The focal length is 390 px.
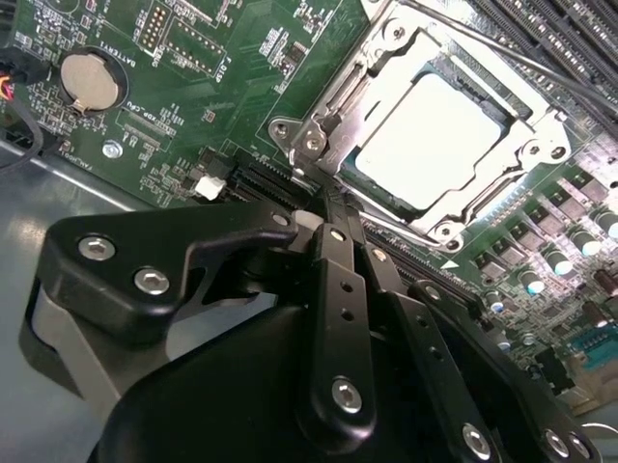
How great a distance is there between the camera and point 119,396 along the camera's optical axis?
6.0 centimetres

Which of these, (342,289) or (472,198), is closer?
(342,289)

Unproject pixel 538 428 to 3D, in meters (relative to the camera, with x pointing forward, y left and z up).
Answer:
(0.078, -0.047, -0.041)

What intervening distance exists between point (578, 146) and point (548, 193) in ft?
0.07

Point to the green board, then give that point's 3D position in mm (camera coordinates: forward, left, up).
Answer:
[194,58], at (135, 40, 61)

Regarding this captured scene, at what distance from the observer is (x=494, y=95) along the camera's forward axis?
0.13 metres

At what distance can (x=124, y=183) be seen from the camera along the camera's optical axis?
6.47 inches

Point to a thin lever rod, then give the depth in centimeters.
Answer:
[502,49], 12.8 centimeters

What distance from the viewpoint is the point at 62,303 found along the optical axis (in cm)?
6.8

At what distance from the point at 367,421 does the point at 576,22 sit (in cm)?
14.0

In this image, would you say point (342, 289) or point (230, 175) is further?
point (230, 175)

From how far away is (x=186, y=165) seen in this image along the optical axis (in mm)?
159

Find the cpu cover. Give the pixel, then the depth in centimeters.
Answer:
(391,58), 12.6 centimeters

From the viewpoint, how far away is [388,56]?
0.13 meters

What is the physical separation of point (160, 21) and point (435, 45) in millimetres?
92

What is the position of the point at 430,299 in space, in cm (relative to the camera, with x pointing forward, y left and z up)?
(11.2, -3.6, -2.0)

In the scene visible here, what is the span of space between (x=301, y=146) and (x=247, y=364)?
97mm

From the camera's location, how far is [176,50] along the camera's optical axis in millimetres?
134

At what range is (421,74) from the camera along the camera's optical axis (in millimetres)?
130

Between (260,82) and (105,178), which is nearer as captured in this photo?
(260,82)
